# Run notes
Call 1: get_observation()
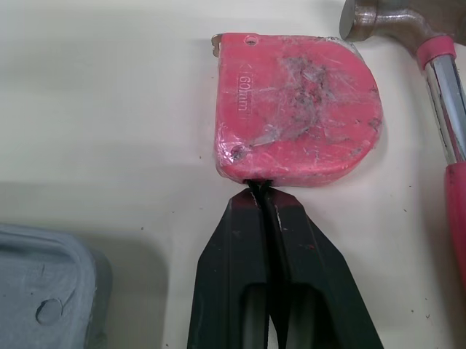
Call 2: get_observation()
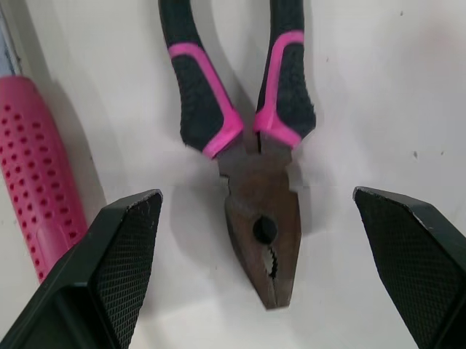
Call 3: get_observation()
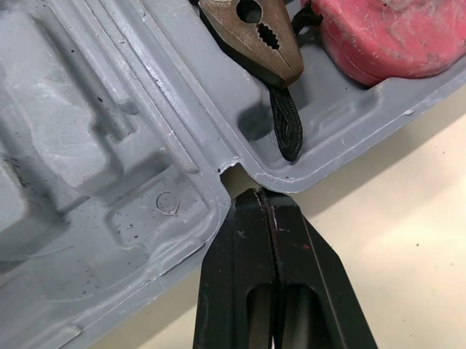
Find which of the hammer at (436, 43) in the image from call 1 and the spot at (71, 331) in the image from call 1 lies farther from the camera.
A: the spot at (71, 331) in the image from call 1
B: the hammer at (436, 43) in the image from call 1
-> B
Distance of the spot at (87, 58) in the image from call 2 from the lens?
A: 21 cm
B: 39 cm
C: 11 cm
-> C
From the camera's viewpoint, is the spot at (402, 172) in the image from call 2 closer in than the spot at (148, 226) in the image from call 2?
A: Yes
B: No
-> B
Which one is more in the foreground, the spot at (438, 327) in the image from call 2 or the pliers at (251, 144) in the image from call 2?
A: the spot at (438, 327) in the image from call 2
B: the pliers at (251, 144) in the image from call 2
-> A
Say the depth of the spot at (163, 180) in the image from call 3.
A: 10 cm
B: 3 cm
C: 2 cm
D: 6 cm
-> A
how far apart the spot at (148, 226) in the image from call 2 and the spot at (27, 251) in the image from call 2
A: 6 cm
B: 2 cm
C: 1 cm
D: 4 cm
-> A
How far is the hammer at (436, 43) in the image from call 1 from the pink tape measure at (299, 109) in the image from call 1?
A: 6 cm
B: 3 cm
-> A
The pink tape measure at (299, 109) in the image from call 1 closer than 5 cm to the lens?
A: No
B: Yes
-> A
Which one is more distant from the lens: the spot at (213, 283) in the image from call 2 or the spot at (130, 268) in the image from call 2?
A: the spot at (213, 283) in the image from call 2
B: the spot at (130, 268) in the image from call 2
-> A
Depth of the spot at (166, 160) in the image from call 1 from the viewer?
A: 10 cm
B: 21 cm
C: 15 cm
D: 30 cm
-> A
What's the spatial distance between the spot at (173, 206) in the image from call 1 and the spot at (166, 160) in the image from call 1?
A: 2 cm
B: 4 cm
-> A
